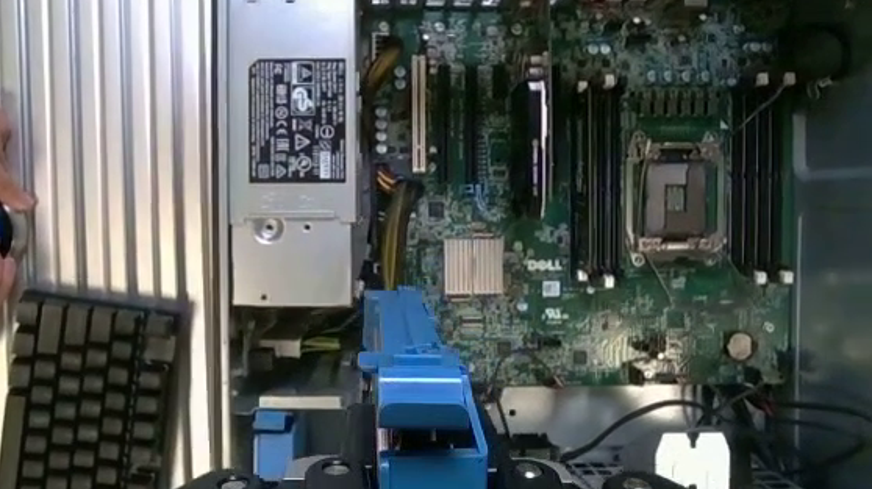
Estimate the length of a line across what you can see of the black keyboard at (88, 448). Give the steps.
True size: about 12.1 cm
Edges: (1, 439), (163, 457)
Size in pixels = sqrt((163 - 1)^2 + (457 - 439)^2) = 163 px
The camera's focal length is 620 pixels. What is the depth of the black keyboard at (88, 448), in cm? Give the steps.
Distance = focal length * true size / size in pixels = 620 * 12.1 / 163 = 46.0 cm
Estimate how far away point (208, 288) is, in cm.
49.4
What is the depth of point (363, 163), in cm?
37.0
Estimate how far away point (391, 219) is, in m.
0.387
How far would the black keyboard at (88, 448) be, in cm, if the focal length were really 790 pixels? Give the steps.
Distance = focal length * true size / size in pixels = 790 * 12.1 / 163 = 58.6 cm
